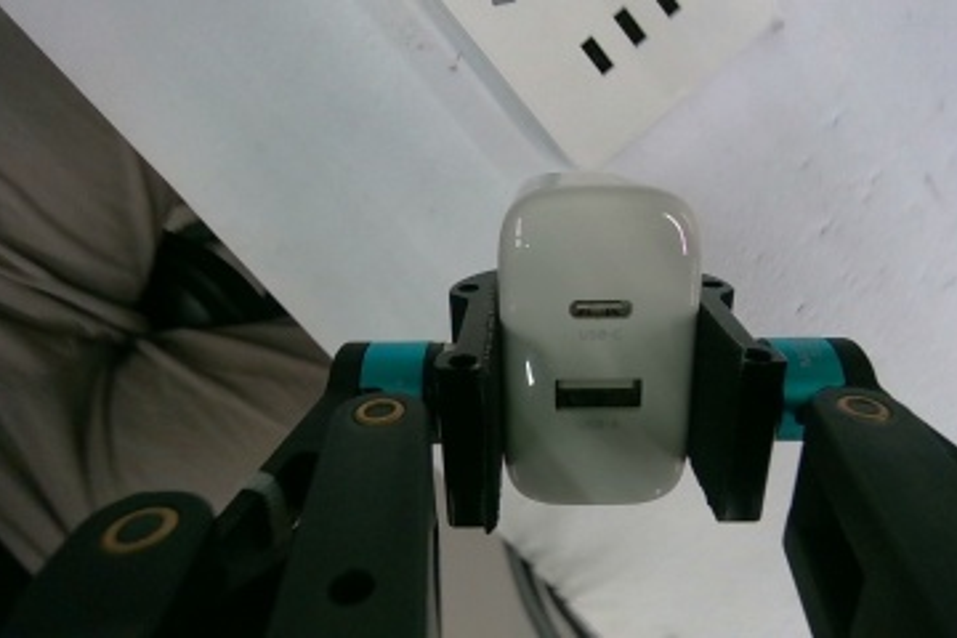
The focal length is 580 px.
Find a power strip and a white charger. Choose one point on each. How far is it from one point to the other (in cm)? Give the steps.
Power strip: at (602, 59), depth ≈ 19.4 cm
White charger: at (596, 259), depth ≈ 9.2 cm
Gap across the image ≈ 7.9 cm
Depth gap = 19.4 - 9.2 = 10.2 cm
Straight-line distance = √(gap across the image² + depth gap²) = √(7.9² + 10.2²) = 12.9 cm
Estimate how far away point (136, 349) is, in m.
0.450
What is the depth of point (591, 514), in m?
0.268
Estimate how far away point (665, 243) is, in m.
0.092
